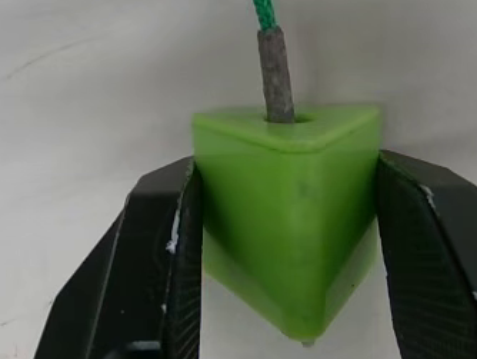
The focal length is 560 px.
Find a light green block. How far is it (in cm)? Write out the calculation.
Location: (289, 242)
Edges: (286, 125), (295, 338)
Size in the image = √((295 − 286)² + (338 − 125)²) = 213 px
Physical size ≈ 3.2 cm
Distance from the camera = focal length × physical size ÷ size in the image = 560 × 3.2 ÷ 213 = 8.4 cm
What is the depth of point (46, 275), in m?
0.103
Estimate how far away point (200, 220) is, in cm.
9.1
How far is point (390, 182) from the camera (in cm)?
8.5
